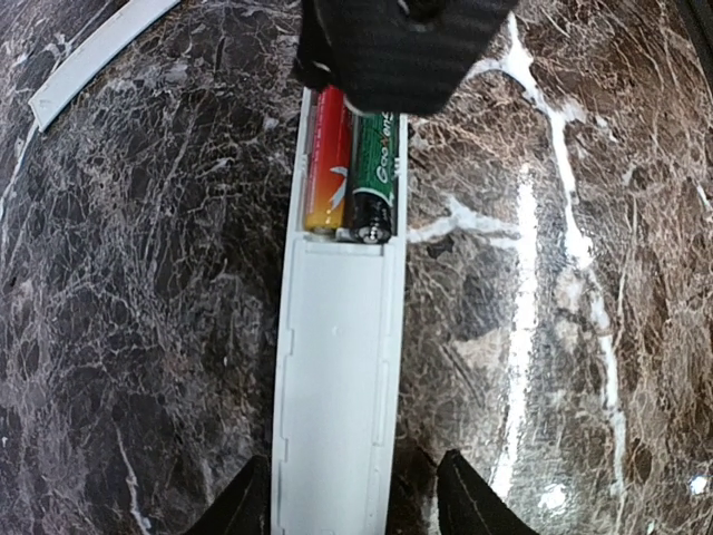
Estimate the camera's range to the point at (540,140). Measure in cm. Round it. 11 centimetres
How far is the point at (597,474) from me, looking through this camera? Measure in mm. 96 millimetres
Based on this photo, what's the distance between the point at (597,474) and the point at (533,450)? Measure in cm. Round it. 3 centimetres
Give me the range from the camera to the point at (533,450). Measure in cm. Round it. 10 centimetres
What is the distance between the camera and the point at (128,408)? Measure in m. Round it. 0.11 metres
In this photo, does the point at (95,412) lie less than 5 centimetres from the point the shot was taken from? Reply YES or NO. NO
